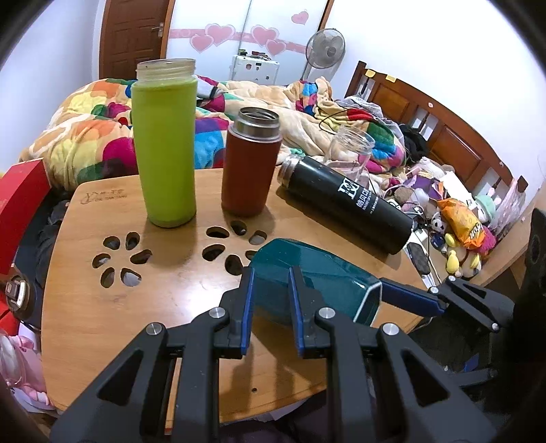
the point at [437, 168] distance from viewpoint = 32.4 in
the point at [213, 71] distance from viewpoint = 63.7 in
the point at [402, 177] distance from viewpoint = 31.8 in
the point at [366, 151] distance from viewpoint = 11.4 in
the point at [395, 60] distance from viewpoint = 38.8 in
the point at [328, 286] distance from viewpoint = 4.9 in
